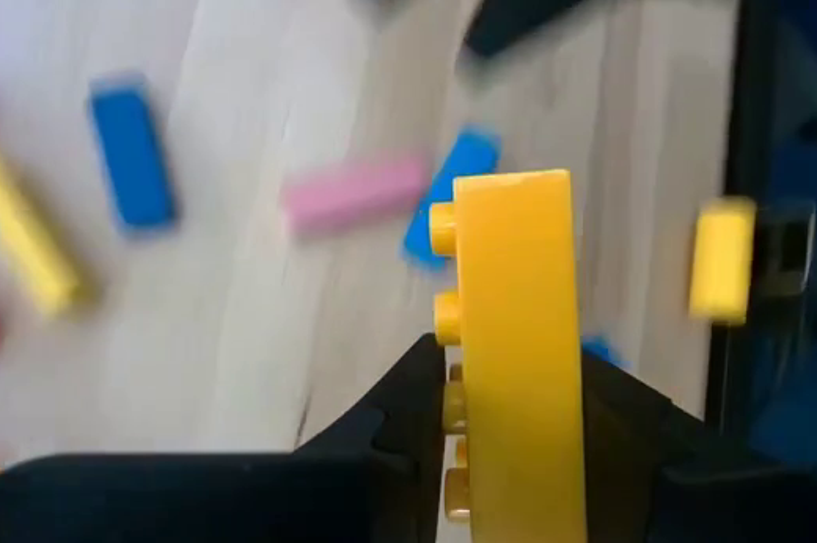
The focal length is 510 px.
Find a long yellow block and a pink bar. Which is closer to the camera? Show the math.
Long yellow block: at (46, 269), depth ~ 22.1 cm
Pink bar: at (354, 193), depth ~ 26.1 cm
Depths: 22.1 < 26.1
Closer to the camera: long yellow block
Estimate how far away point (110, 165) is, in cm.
24.1
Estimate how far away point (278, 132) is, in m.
0.27
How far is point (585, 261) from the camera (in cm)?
29.7
